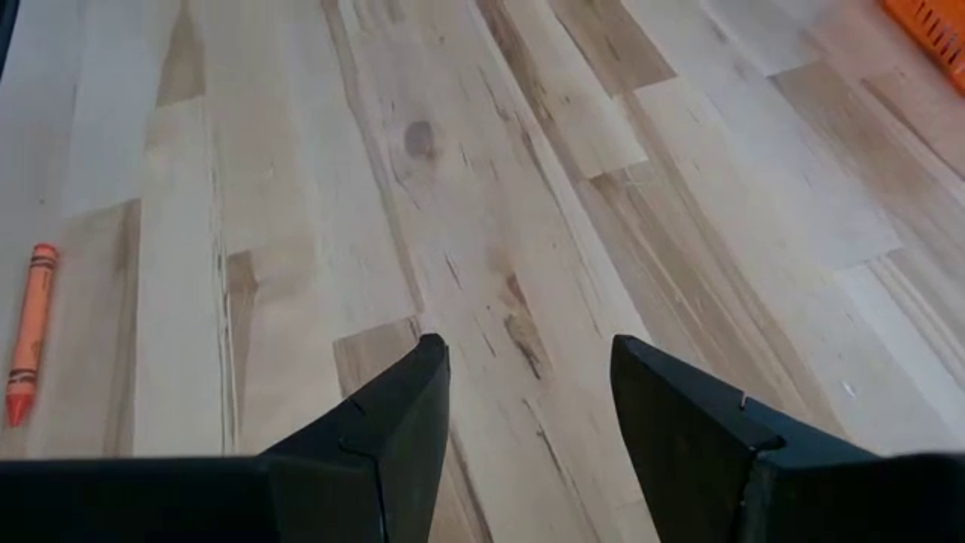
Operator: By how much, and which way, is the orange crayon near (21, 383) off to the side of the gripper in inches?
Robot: Close to 8.6 inches to the left.
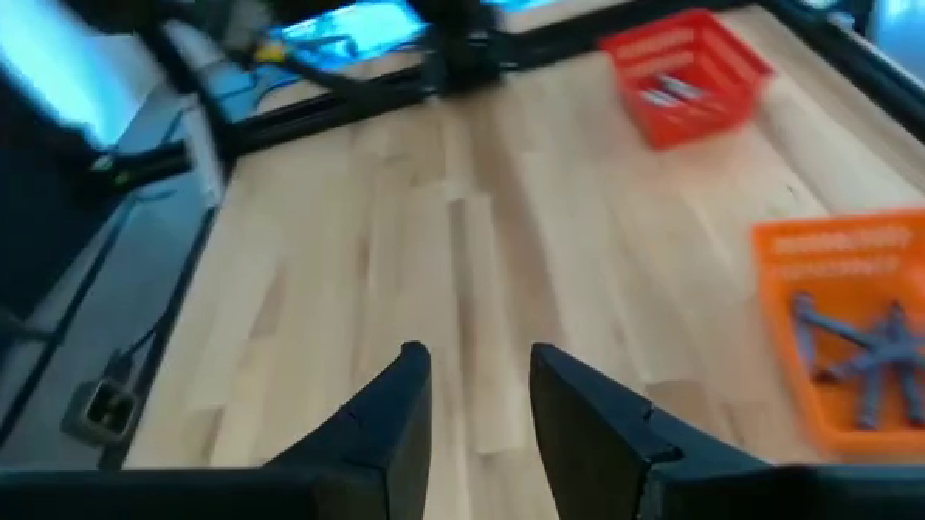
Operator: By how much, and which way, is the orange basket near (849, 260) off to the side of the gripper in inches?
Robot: Close to 10.7 inches to the right.
